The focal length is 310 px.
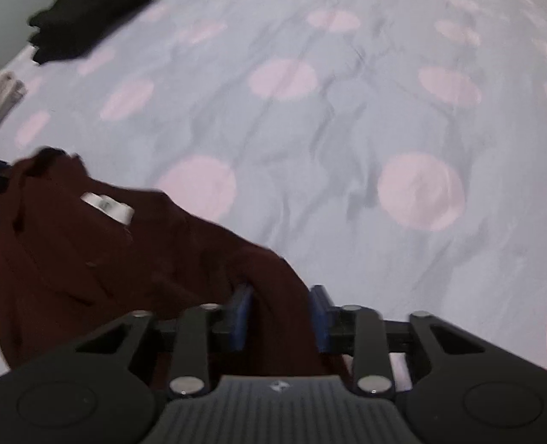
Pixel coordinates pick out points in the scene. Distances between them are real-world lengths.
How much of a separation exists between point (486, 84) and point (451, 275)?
241 millimetres

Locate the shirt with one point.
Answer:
(95, 262)

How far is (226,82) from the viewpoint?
1.043ft

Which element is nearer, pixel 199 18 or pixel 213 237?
pixel 213 237

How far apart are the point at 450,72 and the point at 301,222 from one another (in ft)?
0.838

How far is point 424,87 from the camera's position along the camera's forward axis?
0.283m

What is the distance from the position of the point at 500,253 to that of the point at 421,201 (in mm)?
75

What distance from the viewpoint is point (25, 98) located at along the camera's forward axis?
1.376 feet

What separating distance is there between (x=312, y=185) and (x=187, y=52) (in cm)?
26.9

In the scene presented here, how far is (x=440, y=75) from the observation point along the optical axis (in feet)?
0.955

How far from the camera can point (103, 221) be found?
201 millimetres

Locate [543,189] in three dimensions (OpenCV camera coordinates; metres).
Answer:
(0.241, -0.028, 0.208)

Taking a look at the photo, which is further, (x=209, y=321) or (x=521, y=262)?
(x=521, y=262)

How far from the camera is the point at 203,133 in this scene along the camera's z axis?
11.20 inches

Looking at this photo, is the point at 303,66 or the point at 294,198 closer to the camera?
the point at 294,198

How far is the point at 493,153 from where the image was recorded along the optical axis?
0.766 feet

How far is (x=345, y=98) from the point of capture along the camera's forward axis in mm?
284

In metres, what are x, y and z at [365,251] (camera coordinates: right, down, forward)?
(0.062, 0.020, 0.211)
